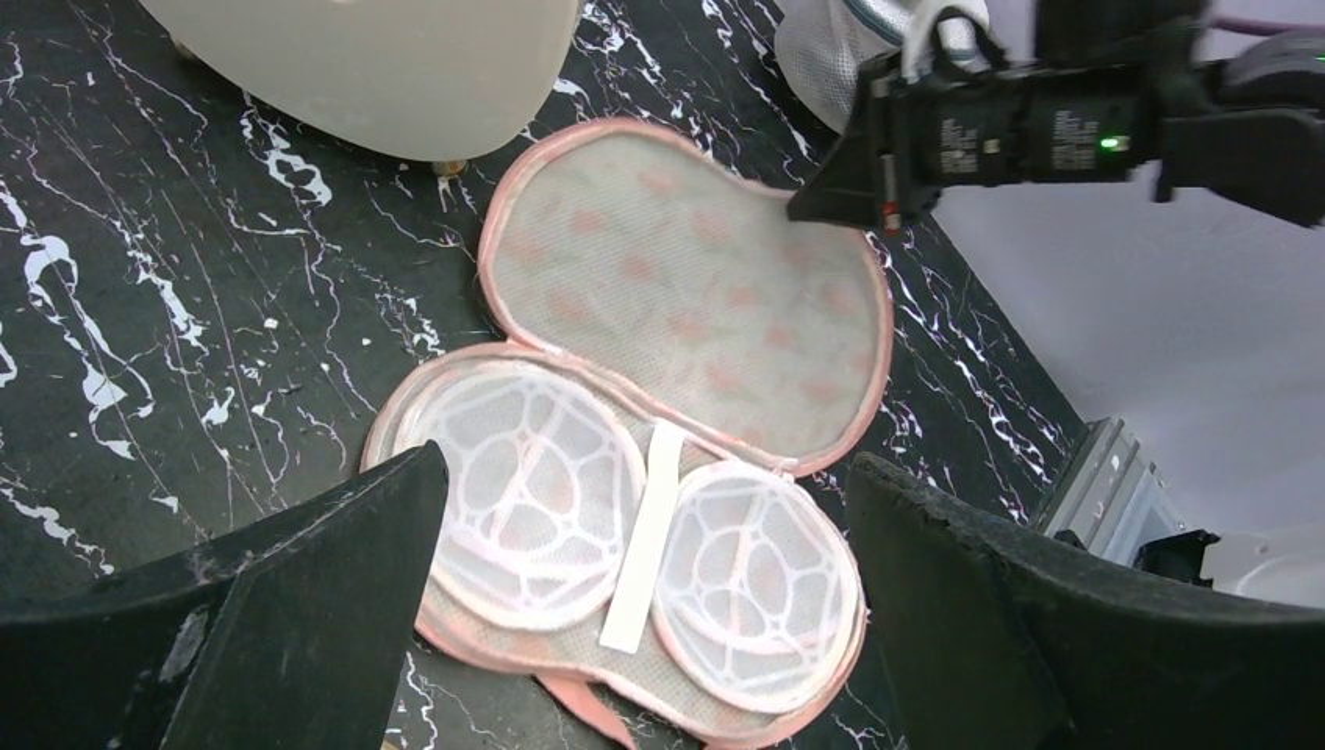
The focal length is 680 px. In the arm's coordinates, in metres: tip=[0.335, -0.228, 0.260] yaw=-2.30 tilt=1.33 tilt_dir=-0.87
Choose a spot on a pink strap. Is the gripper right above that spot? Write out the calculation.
Pink strap: at (567, 691)
Going straight down, the gripper lands at: (413, 590)
Offset right in the image ≈ 0.085 m
Offset up in the image ≈ -0.047 m
Image right, in the arm's axes = (cos(yaw), sin(yaw)) = (cos(-2.30), sin(-2.30)) = (-0.666, -0.746)
Image up, in the arm's axes = (-sin(yaw), cos(yaw)) = (0.746, -0.666)
Move = offset right × image right + offset up × image up = 0.085 × (-0.666, -0.746) + (-0.047) × (0.746, -0.666) = (-0.092, -0.032) m
New position = tip + move = (0.335, -0.228) + (-0.092, -0.032) = (0.243, -0.260) m
Distance to move = √((-0.092)² + (-0.032)²) = 0.097 m
Lined up (within 0.02 m)? 0.097 ≥ 0.02, so no
